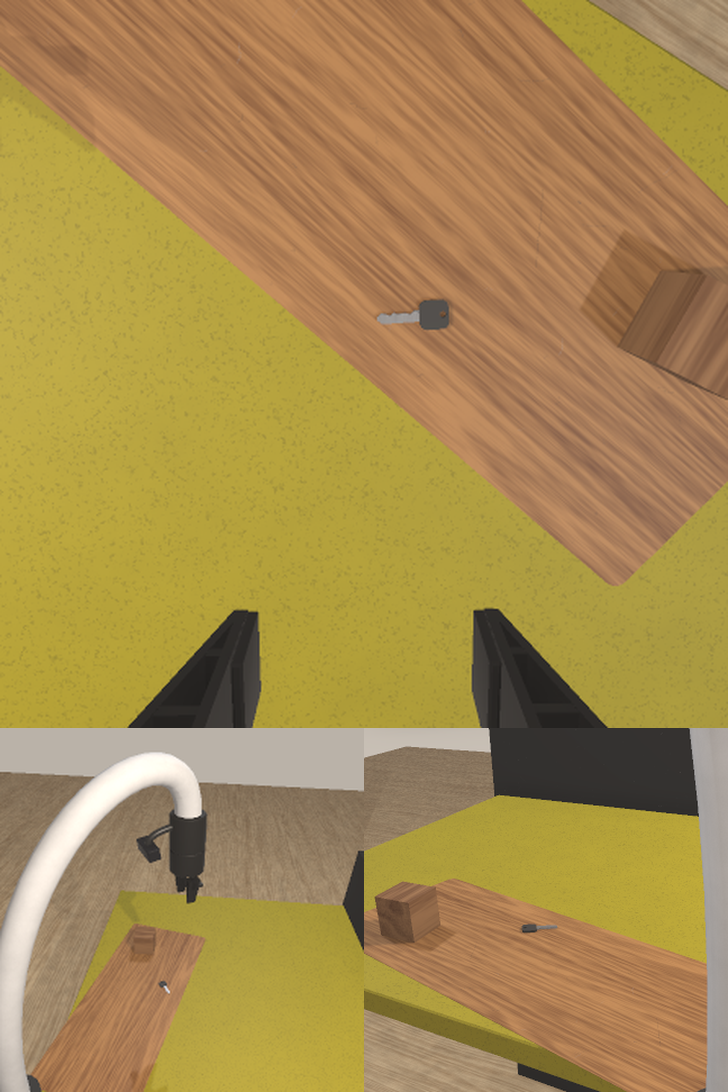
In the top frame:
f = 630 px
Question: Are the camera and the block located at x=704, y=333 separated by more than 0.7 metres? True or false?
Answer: false

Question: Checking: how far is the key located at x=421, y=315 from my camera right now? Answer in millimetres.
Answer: 398 millimetres

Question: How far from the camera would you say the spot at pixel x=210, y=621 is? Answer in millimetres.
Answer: 442 millimetres

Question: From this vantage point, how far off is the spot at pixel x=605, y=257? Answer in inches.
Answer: 15.6 inches

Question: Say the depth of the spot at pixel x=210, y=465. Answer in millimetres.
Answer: 421 millimetres

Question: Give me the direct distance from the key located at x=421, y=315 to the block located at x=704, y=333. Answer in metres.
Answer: 0.162 metres

